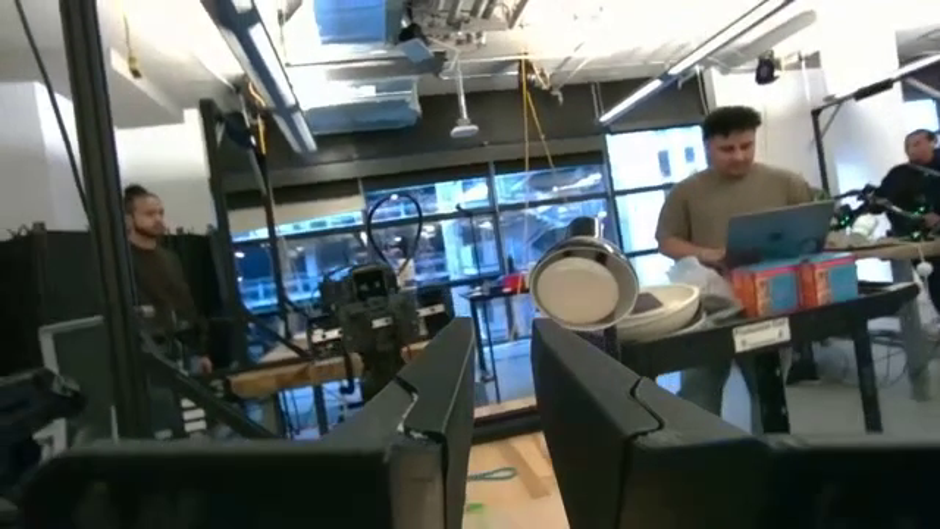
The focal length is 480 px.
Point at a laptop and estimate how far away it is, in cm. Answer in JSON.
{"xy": [771, 234], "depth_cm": 152.1}
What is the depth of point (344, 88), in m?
4.11
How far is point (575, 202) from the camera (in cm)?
495.0
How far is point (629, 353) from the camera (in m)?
1.33
